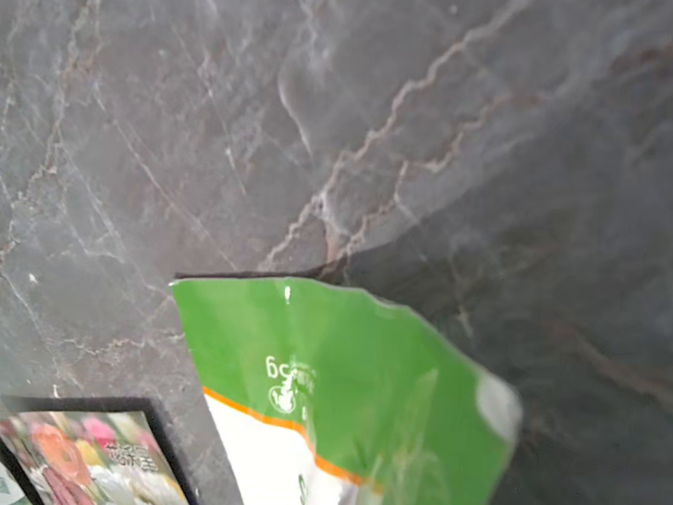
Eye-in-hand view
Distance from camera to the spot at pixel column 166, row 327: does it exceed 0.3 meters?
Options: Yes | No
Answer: No
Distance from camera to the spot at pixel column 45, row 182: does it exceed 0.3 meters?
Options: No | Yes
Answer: No
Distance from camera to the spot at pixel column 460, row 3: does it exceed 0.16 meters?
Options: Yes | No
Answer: No
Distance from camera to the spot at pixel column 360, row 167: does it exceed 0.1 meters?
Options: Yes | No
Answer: No
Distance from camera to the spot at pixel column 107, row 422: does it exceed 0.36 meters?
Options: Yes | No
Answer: No
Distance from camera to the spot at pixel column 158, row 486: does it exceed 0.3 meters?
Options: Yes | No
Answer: No
